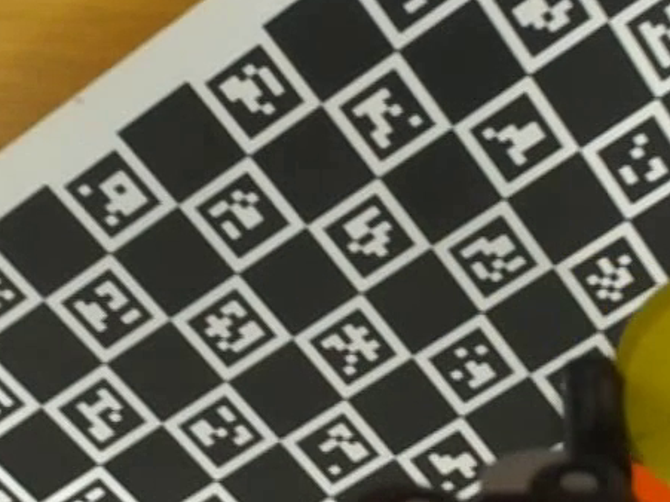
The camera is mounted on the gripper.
Input: Find the checkered board and give the pixel. Answer 'N/A' if you can't see it.
Output: column 253, row 262
Input: Give the depth of the point at column 302, row 34 relative to the camera.
Output: About 9.2 inches
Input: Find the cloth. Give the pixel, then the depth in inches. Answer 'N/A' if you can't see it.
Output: N/A
